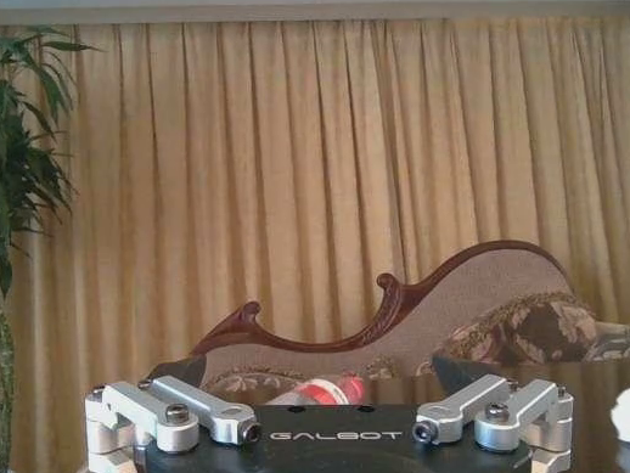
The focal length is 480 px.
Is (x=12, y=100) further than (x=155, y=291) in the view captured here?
No

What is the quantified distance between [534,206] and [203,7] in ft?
6.579

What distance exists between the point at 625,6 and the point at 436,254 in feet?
5.857

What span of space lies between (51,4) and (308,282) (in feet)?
5.836

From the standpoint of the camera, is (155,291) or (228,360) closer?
(228,360)

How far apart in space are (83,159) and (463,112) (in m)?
2.014

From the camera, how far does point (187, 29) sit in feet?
8.151

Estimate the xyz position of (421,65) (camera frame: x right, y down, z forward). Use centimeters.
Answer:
(57.8, -93.5, 266.0)

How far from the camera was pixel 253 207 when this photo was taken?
243.6 centimetres

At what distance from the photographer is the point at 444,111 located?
8.692 ft

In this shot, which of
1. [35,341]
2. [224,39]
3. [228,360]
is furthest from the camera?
[224,39]

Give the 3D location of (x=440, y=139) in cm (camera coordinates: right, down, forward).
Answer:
(68.0, -52.6, 263.5)

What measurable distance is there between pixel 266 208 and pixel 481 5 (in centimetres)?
154.9

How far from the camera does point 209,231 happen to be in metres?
2.398

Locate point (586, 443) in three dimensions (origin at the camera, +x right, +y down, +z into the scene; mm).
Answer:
(247, 189, 435)

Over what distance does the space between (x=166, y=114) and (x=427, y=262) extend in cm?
155.8

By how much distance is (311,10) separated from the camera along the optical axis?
2.467 meters

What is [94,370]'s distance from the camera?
7.391 ft

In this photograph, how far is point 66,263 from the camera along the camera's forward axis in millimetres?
2285

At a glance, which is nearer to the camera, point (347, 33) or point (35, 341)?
point (35, 341)

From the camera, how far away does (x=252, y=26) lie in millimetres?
2532

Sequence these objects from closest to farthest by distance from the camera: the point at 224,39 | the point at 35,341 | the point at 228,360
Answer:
1. the point at 228,360
2. the point at 35,341
3. the point at 224,39

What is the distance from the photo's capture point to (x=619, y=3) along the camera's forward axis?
2.607 metres
